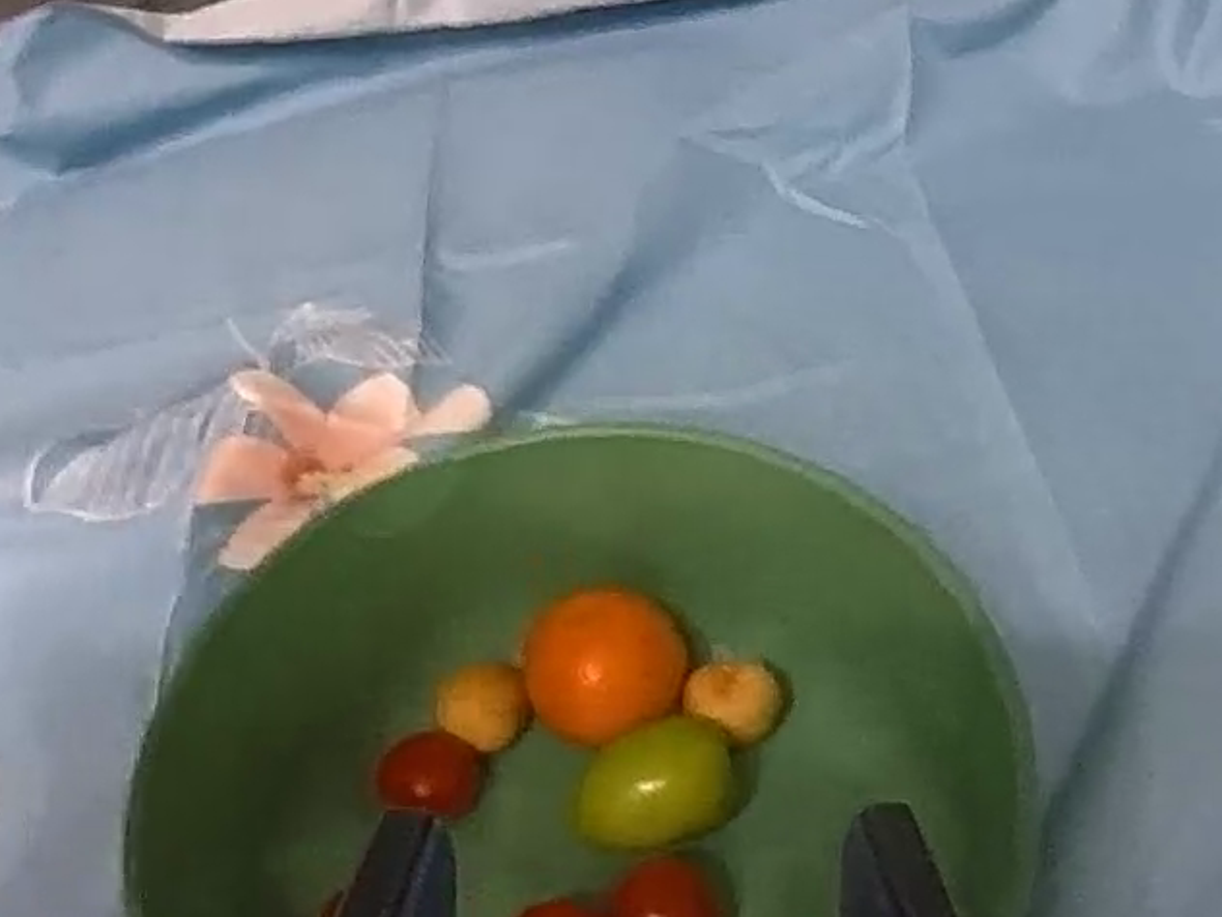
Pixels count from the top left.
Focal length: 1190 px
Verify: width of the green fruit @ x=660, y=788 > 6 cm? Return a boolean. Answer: false
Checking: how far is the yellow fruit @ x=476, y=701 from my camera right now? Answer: 33 cm
